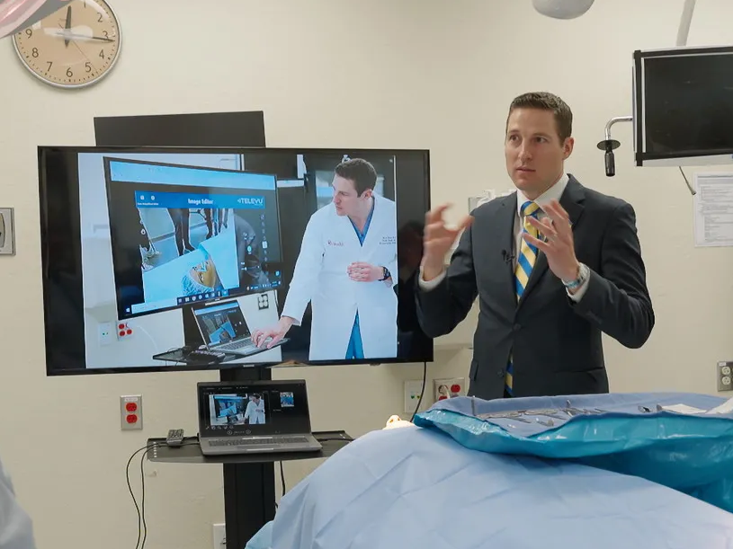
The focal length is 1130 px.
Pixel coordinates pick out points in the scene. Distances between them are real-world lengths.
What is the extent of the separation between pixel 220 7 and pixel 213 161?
2.73 feet

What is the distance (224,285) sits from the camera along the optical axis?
292cm

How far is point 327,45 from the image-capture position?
3.61 meters

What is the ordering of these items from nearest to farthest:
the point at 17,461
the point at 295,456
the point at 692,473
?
the point at 692,473 → the point at 295,456 → the point at 17,461

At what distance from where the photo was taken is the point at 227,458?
8.86 feet

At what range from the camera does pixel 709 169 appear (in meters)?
3.81

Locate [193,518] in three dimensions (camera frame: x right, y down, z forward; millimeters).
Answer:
(-539, 768, 3541)

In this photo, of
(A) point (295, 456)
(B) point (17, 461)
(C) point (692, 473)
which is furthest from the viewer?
(B) point (17, 461)

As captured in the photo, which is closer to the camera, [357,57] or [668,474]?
[668,474]

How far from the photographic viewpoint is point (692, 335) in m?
3.80

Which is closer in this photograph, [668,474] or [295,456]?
[668,474]

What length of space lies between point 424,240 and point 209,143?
0.71 m

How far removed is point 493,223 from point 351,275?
0.40 metres

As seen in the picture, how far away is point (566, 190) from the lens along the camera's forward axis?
2.82 meters

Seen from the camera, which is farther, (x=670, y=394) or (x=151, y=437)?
(x=151, y=437)

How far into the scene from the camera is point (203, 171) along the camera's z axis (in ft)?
9.48

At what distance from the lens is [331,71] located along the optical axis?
361 cm

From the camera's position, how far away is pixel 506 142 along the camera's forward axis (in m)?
2.97

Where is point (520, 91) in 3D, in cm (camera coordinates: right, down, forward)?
(51, -60, 372)

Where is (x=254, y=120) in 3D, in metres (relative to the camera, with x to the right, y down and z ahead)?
(-0.31, -0.43, 3.23)

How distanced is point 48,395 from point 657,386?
1.97 meters

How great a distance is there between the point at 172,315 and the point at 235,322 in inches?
6.2

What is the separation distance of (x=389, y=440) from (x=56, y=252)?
139 centimetres
